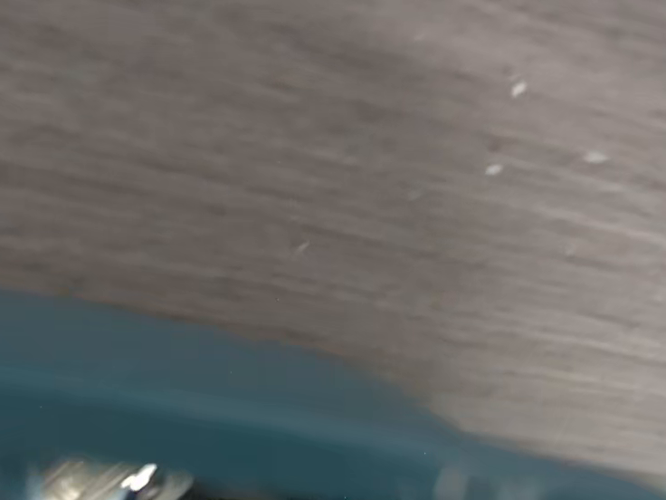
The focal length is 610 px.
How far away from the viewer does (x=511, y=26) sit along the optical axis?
0.121 meters

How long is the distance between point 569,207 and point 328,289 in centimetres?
5.0

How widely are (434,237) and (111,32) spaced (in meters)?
0.068

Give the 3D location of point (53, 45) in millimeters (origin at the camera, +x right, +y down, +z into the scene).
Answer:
(-44, -31, 90)

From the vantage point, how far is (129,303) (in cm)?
10.1

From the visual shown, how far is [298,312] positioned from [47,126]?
5.4 cm

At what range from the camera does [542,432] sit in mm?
140

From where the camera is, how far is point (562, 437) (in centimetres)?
14.3

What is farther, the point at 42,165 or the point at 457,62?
the point at 457,62

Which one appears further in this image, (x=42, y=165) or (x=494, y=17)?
(x=494, y=17)

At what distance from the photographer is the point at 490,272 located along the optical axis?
5.06 inches

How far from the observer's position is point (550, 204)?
131 millimetres

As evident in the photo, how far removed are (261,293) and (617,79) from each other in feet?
0.253

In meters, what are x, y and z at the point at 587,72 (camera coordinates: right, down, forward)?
(0.044, -0.030, 0.129)

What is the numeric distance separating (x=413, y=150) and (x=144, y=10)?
5.3 centimetres

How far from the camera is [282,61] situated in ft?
0.347

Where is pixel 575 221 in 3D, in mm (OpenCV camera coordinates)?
(44, -5, 134)

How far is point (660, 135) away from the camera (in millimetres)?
138

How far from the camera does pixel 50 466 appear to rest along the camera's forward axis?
0.313 feet

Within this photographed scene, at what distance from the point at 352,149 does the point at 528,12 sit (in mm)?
39
